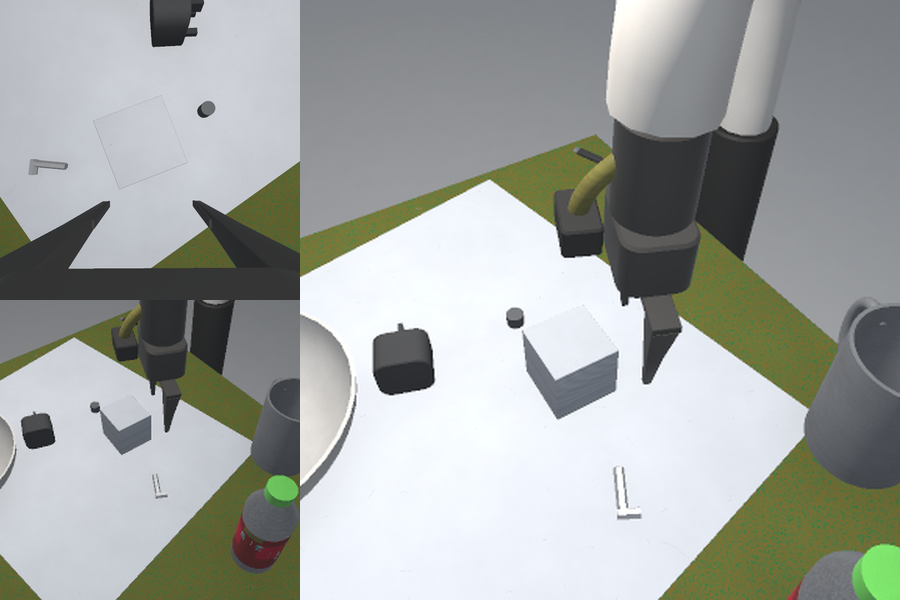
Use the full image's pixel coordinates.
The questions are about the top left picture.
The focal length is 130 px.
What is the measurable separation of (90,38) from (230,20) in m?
0.17

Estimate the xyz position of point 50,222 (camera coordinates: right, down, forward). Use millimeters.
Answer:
(-115, 83, 154)

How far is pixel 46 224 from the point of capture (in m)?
0.15

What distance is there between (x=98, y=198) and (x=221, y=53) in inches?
8.94

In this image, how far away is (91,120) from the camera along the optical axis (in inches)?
6.17

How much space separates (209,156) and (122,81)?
13.6cm

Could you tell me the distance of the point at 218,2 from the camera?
162mm

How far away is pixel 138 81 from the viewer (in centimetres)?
15.8

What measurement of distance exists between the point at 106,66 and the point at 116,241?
0.21 m

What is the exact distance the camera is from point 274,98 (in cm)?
16.2

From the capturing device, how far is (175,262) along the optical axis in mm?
158

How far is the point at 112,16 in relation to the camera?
6.25 inches

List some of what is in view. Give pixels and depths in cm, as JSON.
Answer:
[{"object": "hex key", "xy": [45, 164], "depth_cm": 14.8}, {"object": "cube", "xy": [140, 142], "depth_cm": 10.1}, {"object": "cap", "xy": [206, 109], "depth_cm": 14.8}, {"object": "plug", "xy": [172, 21], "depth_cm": 12.4}]

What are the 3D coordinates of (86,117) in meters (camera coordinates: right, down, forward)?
(-0.075, -0.038, 0.157)

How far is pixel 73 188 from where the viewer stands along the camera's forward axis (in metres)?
0.15
